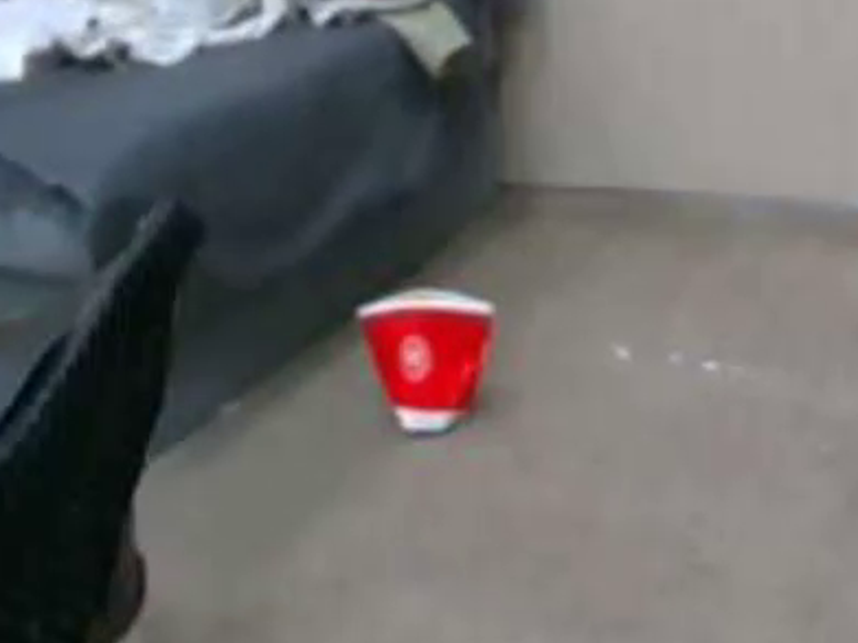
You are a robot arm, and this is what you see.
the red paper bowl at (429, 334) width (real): 4.9in
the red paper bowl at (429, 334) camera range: 44.8in
